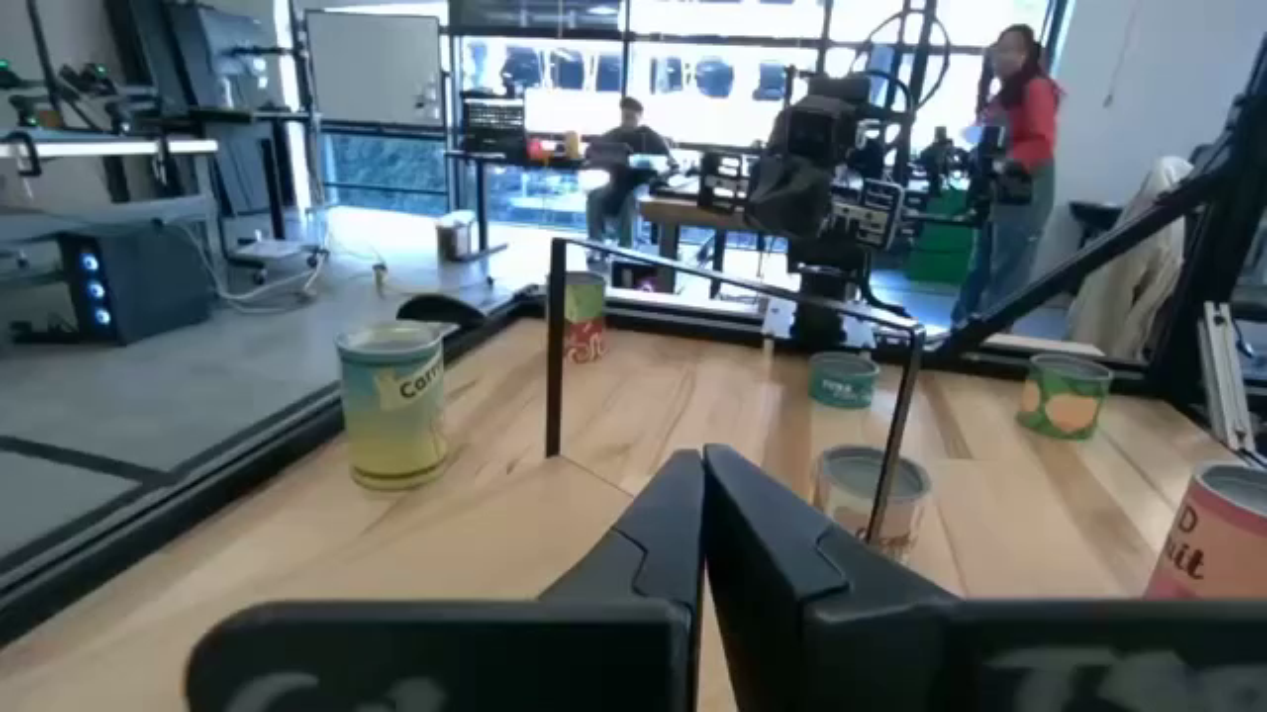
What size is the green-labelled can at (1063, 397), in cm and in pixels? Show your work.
Real size ≈ 7.5 cm
Edges: (1054, 435), (1074, 356)
Size in pixels = sqrt((1074 - 1054)^2 + (435 - 356)^2) = 81 px
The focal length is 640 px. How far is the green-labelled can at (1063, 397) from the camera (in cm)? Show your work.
Depth = focal length * real size / size in pixels = 640 * 7.5 / 81 = 59.3 cm
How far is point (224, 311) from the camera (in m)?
3.360
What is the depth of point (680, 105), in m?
3.836
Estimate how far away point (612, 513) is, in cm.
34.7
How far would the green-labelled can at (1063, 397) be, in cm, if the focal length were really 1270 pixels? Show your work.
Depth = focal length * real size / size in pixels = 1270 * 7.5 / 81 = 117.6 cm
